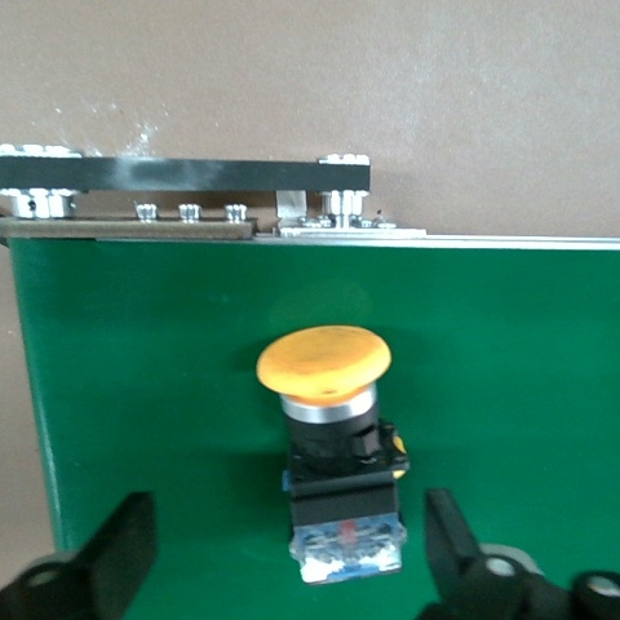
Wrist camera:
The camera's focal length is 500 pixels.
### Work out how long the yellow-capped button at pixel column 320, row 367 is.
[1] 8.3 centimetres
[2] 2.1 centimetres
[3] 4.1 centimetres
3

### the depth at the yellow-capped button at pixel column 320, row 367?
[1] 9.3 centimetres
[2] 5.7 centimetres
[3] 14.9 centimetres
3

